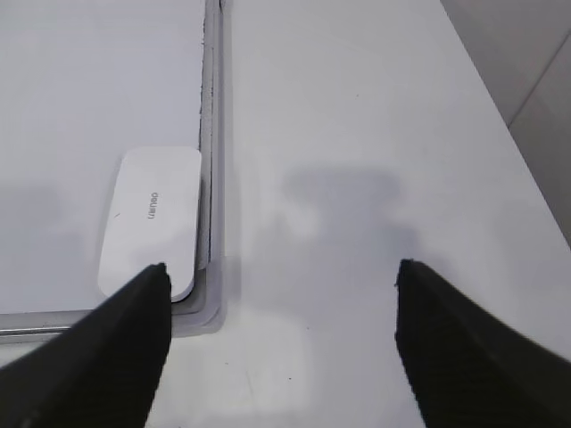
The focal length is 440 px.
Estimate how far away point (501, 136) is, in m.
0.429
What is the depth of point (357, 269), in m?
0.337
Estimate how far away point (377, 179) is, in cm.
39.0
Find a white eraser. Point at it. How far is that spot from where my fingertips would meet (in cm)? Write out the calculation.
Where the fingertips would meet: pixel (283, 289), depth ≈ 12.1 cm
White eraser: pixel (152, 227), depth ≈ 30.0 cm
Forward = object depth - fingertip depth = 30.0 - 12.1 = 17.9 cm
Right of the fingertips ≈ -9.2 cm
Down from the fingertips ≈ -0.5 cm
Straight-line distance = sqrt(forward^2 + right^2 + down^2) = sqrt(17.9^2 + (-9.2)^2 + (-0.5)^2) = 20.1 cm
